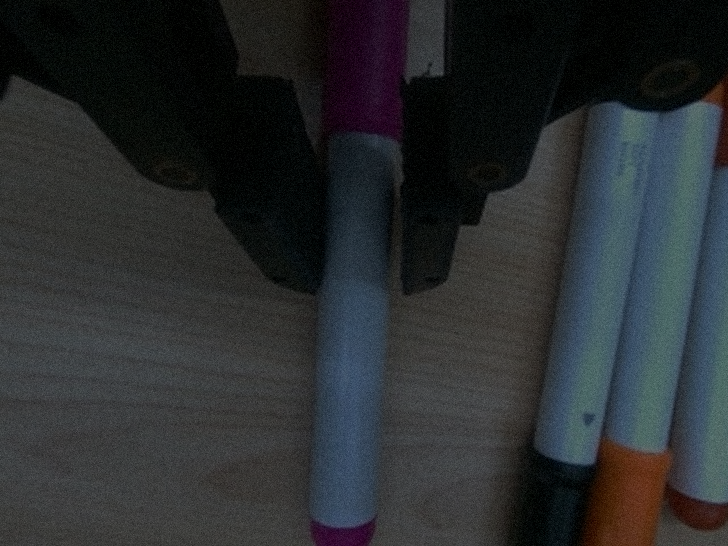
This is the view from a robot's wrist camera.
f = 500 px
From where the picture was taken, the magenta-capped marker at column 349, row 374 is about 9.0 centimetres away.
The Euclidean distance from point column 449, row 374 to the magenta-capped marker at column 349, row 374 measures 3.8 centimetres.
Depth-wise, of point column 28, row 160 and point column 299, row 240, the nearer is point column 299, row 240.
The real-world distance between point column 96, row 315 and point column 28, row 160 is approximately 3.4 centimetres.
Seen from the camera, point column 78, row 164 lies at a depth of 10.9 centimetres.
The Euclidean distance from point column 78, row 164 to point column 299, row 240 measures 5.9 centimetres.
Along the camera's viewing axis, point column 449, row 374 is 11.8 centimetres out.
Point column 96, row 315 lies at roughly 11.1 centimetres from the camera.
